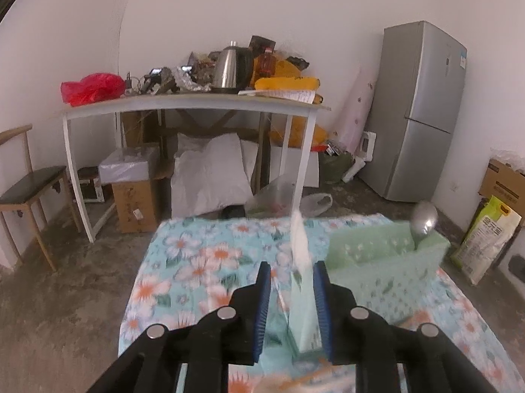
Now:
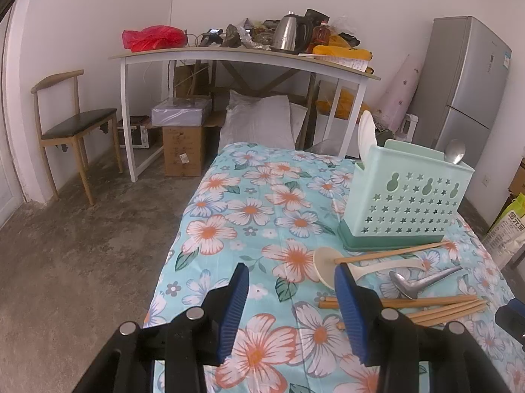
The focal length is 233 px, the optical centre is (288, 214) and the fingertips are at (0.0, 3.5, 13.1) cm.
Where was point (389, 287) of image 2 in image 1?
out of view
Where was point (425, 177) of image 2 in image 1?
[384, 280]
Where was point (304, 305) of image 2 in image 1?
out of view
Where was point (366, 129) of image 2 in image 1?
[300, 246]
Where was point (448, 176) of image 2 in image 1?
[415, 265]
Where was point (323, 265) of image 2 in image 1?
[267, 392]
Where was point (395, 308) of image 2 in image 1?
out of view
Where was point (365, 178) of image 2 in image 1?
[304, 300]
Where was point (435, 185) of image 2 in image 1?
[398, 280]
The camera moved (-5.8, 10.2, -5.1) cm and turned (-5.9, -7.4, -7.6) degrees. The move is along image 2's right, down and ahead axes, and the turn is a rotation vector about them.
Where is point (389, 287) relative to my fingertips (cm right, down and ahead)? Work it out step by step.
In image 1: out of view, so can't triangulate
Depth by eye ≈ 24.4 cm
Right of the camera ≈ 11.7 cm
Down from the camera ≈ 8.5 cm
Offset = (right, down, depth) − fingertips = (11.7, 8.5, 24.4) − (0.0, 3.5, 13.1) = (11.7, 5.0, 11.3) cm
Between the fingers? no
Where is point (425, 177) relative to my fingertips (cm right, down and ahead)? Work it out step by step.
In image 1: (384, 280)
Lens distortion: too large to triangulate
Depth by eye ≈ 25.1 cm
Right of the camera ≈ 17.0 cm
Down from the camera ≈ -4.6 cm
Offset = (right, down, depth) − fingertips = (17.0, -4.6, 25.1) − (0.0, 3.5, 13.1) = (17.0, -8.1, 12.0) cm
Between the fingers? no
